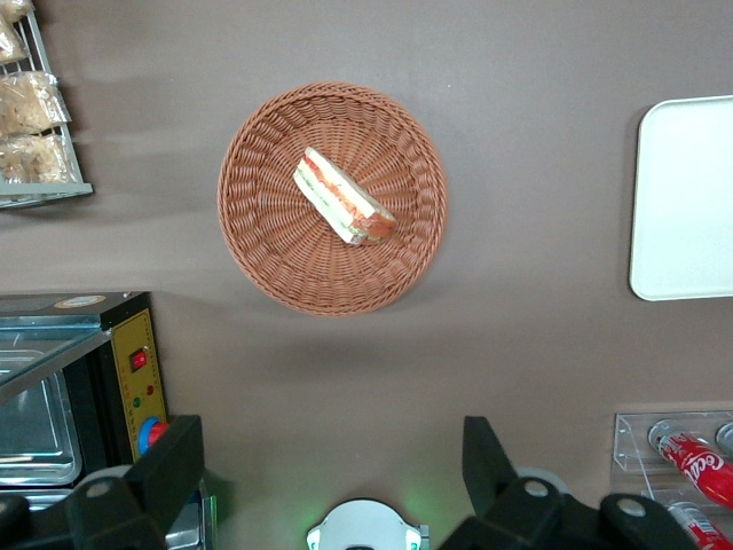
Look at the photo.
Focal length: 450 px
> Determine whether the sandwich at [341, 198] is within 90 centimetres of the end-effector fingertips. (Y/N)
Y
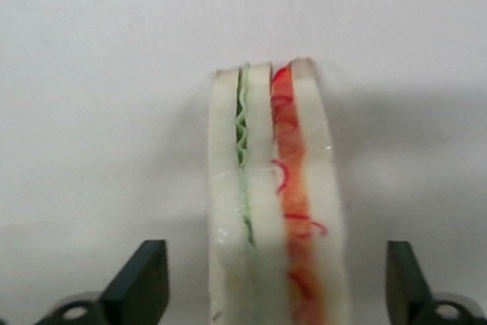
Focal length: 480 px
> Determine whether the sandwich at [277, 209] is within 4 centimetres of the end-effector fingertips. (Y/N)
Y
